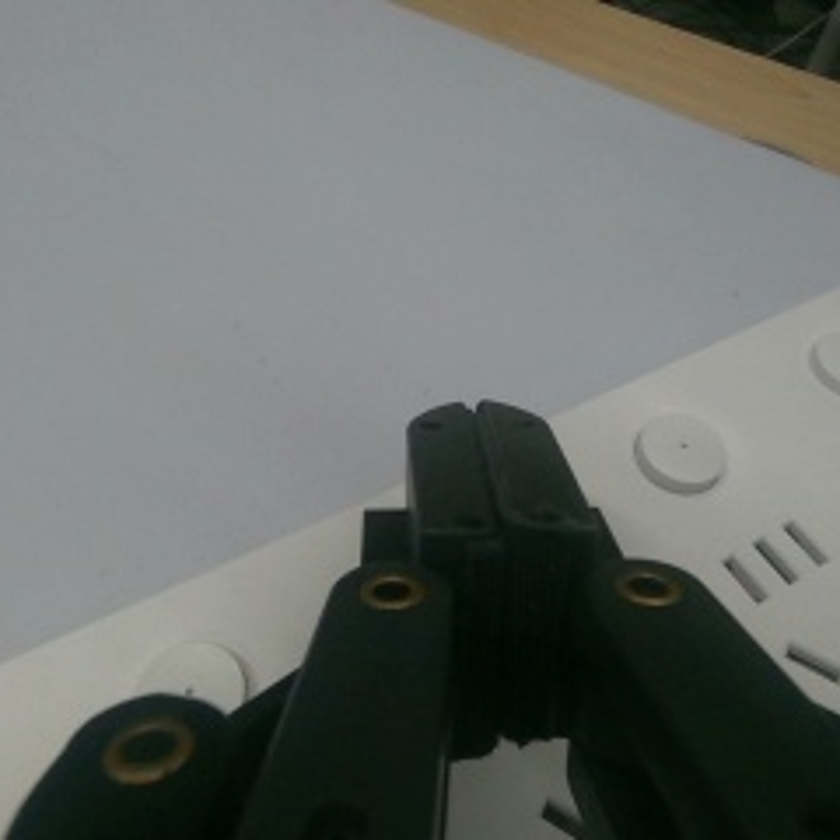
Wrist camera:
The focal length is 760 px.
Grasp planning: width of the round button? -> 0.6 in
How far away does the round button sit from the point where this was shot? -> 4.9 in
